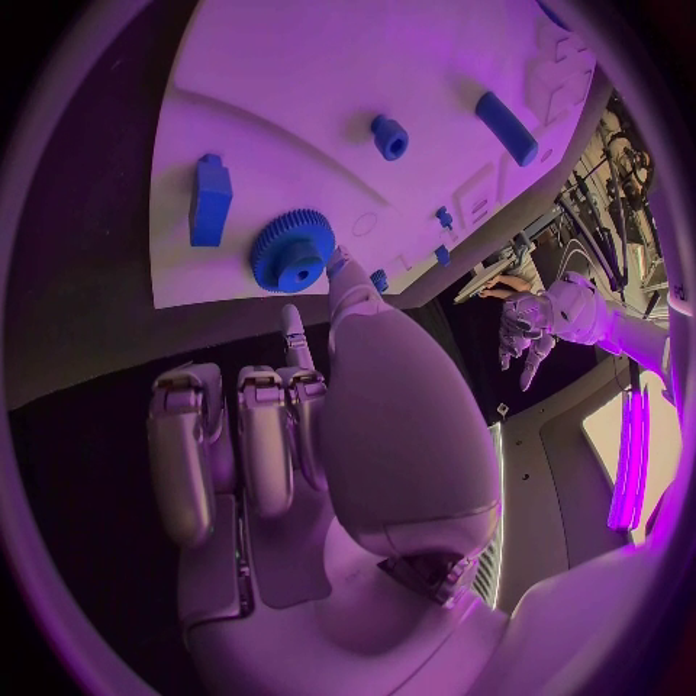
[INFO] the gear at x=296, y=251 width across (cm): 5.4
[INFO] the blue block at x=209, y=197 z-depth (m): 0.049
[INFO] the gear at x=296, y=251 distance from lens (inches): 4.2
